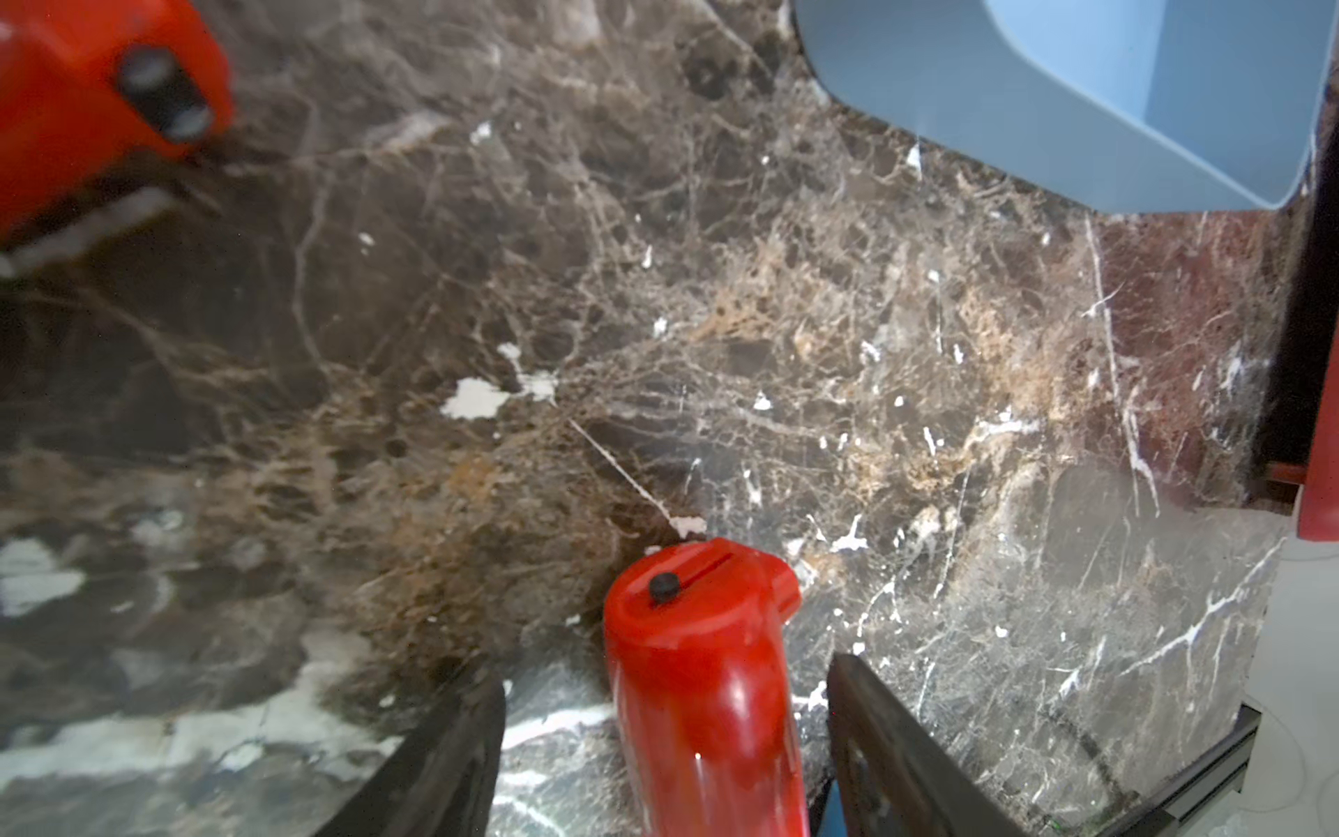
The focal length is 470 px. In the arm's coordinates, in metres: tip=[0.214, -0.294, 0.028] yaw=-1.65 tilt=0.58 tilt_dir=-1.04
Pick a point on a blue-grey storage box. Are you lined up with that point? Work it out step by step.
Blue-grey storage box: at (1151, 106)
Where the gripper would land: (627, 634)
Error right in the image ≈ 0.212 m
Error up in the image ≈ 0.145 m
Image right, in the arm's axes = (cos(yaw), sin(yaw)) = (cos(-1.65), sin(-1.65)) = (-0.079, -0.997)
Image up, in the arm's axes = (-sin(yaw), cos(yaw)) = (0.997, -0.079)
Move = error right * image right + error up * image up = 0.212 * (-0.079, -0.997) + 0.145 * (0.997, -0.079) = (0.128, -0.223) m
Target = tip + move = (0.214, -0.294) + (0.128, -0.223) = (0.342, -0.517) m
Distance to move = sqrt(0.128^2 + (-0.223)^2) = 0.257 m
Lined up (within 0.02 m)? 0.257 >= 0.02, so no
